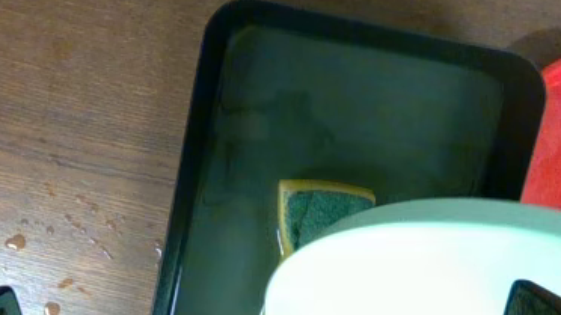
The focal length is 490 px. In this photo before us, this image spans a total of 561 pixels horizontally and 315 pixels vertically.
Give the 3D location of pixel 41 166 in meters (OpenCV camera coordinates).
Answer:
(-0.156, 0.006, 0.316)

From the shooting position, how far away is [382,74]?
302mm

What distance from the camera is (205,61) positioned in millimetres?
279

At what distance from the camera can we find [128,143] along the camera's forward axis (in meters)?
0.314

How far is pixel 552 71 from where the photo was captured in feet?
0.968

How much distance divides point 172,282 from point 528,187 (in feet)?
0.761

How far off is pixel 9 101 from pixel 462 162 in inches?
11.49

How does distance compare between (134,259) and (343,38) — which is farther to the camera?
(134,259)

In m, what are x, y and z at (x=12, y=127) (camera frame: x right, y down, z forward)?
(-0.175, -0.020, 0.314)

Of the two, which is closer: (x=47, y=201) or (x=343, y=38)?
(x=343, y=38)

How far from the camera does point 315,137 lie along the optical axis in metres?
0.307

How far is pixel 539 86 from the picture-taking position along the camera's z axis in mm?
264

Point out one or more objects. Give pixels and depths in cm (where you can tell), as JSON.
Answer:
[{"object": "green tray", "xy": [234, 168], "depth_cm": 31.0}, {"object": "plate", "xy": [416, 303]}]

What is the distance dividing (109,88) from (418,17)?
20.1 cm

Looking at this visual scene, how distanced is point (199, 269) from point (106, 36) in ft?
0.526

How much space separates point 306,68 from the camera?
0.303 m

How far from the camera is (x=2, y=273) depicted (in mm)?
323
